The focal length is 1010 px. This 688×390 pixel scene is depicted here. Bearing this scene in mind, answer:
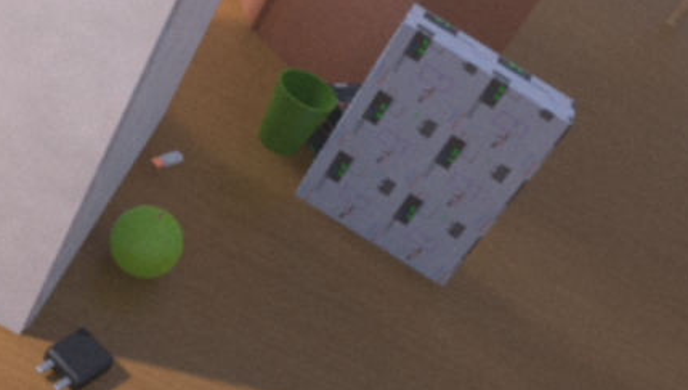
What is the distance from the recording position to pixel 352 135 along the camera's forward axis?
3.799 ft

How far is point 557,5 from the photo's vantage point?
210.0cm

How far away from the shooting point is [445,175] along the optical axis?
3.784ft

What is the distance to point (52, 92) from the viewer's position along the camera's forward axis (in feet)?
2.420

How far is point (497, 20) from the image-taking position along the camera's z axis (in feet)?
5.163

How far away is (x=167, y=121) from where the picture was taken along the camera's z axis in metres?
1.205

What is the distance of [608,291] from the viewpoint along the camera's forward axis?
1405 millimetres

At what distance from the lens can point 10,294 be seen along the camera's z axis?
2.838 ft

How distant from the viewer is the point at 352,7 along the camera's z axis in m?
1.337
